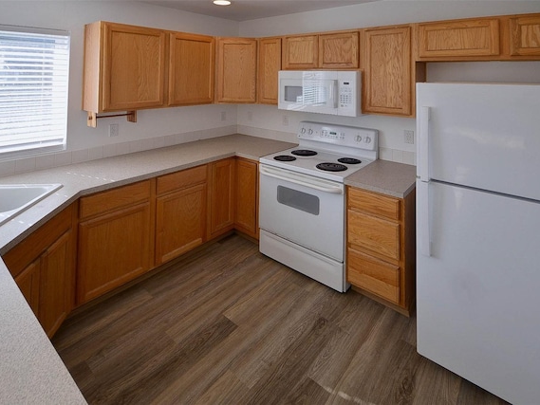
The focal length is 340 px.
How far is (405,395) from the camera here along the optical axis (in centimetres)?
174

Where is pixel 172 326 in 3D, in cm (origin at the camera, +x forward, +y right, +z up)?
(223, -65, -83)

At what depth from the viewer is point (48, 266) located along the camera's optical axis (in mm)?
1860

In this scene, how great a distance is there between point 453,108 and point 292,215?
4.89 ft

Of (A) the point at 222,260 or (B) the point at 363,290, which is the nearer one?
(B) the point at 363,290

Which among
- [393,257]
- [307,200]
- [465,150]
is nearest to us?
[465,150]

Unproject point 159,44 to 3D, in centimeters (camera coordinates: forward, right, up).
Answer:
(280, -92, 132)

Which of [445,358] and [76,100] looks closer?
[445,358]

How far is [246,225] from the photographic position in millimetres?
3371

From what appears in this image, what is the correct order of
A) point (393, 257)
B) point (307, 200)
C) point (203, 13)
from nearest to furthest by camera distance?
point (393, 257), point (307, 200), point (203, 13)

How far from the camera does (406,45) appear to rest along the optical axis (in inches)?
93.9

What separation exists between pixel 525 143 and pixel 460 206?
386 millimetres

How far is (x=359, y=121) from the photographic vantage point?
307 centimetres

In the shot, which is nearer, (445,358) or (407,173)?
(445,358)

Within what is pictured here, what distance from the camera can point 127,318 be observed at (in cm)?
230

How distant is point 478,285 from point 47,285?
2.29 metres

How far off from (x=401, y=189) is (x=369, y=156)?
0.81m

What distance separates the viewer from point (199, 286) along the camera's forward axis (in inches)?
106

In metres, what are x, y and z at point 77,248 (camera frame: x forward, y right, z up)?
(2.20, -1.27, -0.31)

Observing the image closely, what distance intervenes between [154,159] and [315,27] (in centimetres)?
198

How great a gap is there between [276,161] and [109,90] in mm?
1405

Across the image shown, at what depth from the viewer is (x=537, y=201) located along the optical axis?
146 cm

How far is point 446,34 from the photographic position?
219 cm
